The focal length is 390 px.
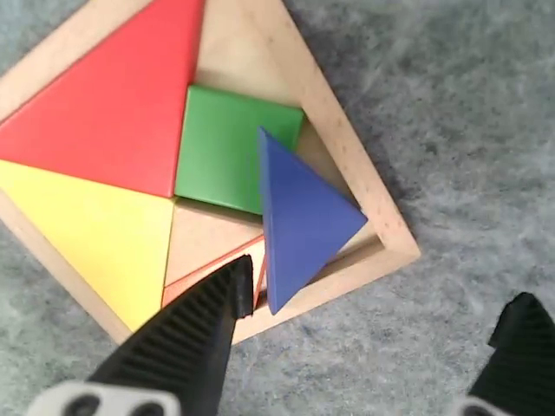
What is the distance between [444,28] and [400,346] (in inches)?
4.86

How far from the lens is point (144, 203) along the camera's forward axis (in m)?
0.141

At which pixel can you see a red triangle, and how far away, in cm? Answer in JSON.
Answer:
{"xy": [114, 104], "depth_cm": 12.8}

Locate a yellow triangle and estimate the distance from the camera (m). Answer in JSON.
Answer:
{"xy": [96, 243], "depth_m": 0.152}

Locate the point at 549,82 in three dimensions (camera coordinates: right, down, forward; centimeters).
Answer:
(8.2, -3.6, 11.7)

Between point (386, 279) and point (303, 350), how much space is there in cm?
5.2

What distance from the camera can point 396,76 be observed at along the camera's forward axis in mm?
121

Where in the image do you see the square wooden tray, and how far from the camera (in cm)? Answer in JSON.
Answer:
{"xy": [347, 165], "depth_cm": 12.8}

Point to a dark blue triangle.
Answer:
[299,217]

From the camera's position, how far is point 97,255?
154mm

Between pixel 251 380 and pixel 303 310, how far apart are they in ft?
0.192

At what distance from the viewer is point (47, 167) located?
140 mm

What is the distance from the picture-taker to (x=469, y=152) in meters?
0.129

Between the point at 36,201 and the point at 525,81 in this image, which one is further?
the point at 36,201

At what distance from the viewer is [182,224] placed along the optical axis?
143 mm

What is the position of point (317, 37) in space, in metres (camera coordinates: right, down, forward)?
(0.013, -0.050, 0.119)

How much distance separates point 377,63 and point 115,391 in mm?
109

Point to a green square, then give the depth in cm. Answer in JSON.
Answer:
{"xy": [230, 143], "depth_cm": 12.9}

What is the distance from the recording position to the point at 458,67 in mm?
118

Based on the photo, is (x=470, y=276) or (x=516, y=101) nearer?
(x=516, y=101)

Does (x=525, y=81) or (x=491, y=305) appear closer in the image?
(x=525, y=81)

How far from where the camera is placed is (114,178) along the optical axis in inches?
5.44
